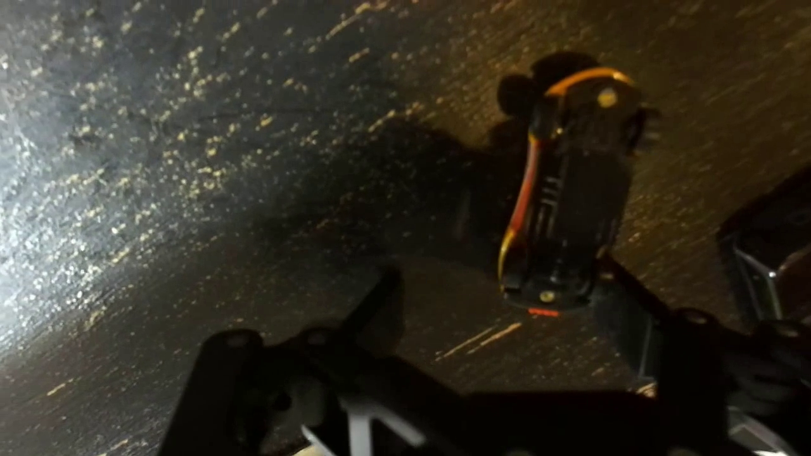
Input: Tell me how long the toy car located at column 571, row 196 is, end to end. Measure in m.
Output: Somewhere around 0.072 metres.
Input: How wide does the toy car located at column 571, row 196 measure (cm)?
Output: The toy car located at column 571, row 196: about 3.0 centimetres.
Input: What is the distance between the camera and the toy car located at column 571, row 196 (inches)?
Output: I'd estimate 5.1 inches.
